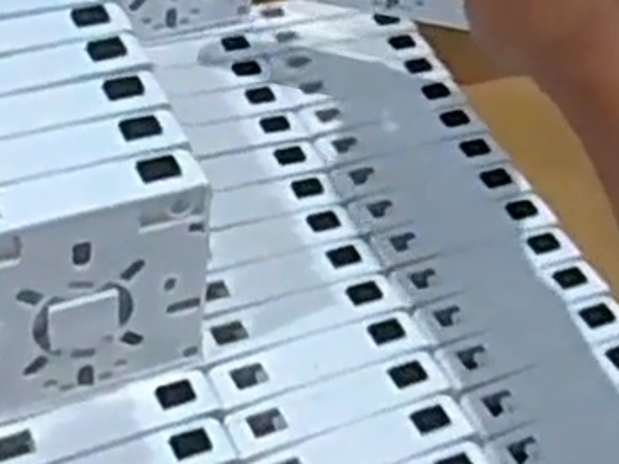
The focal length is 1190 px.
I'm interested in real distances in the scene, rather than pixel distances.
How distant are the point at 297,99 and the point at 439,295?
13.3 cm

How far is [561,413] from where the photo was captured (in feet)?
1.458

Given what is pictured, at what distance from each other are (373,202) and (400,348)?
83 millimetres

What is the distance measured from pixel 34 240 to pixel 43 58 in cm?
8.2

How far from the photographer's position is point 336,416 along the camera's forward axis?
1.421ft

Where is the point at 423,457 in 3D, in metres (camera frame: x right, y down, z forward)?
(0.040, 0.078, 0.422)

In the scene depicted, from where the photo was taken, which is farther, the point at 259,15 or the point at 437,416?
the point at 259,15

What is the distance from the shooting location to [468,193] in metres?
0.526

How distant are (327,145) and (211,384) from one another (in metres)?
0.148

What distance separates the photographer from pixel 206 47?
1.908 feet

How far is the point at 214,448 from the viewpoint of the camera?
41.5 cm

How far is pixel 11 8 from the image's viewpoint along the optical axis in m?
0.436

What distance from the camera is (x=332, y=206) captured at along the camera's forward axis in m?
0.510

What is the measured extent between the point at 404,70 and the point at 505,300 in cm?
15.3

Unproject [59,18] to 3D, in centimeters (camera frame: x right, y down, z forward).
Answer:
(-9.2, -7.8, 43.4)

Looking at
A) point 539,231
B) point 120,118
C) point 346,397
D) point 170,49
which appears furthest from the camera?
point 170,49

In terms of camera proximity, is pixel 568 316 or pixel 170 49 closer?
pixel 568 316

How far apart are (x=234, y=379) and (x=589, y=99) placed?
0.161 m

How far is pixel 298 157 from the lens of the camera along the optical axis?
0.529m

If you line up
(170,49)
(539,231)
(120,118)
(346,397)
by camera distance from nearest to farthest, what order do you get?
(120,118) < (346,397) < (539,231) < (170,49)

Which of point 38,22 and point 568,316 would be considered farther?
point 568,316

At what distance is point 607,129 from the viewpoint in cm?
38.3

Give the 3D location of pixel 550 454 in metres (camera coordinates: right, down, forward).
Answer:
(0.086, 0.079, 0.433)
